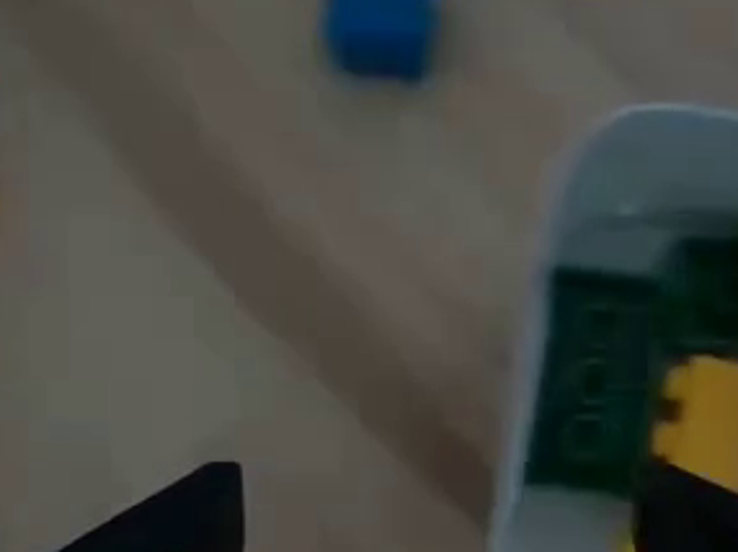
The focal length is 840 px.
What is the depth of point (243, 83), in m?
0.287
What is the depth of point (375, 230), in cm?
27.6
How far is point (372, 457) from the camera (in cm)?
26.8
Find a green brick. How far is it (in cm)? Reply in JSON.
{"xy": [592, 429], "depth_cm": 23.6}
